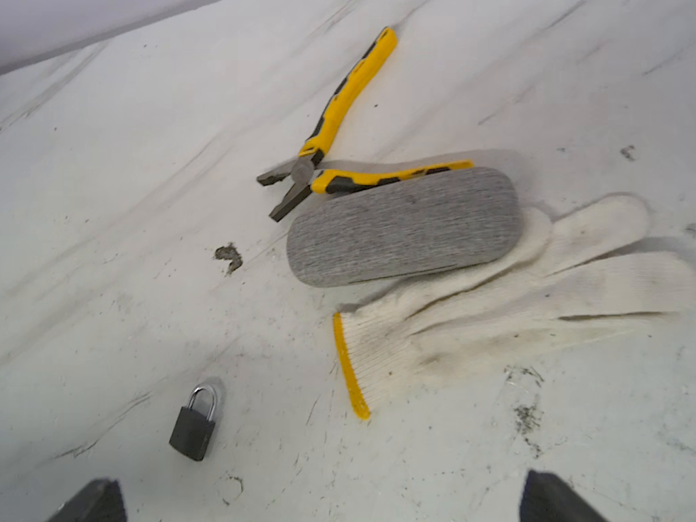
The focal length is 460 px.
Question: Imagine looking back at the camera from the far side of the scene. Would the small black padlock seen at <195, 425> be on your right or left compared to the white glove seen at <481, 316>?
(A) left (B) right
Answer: B

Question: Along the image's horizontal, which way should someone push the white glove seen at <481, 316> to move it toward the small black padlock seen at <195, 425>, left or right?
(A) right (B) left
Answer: B

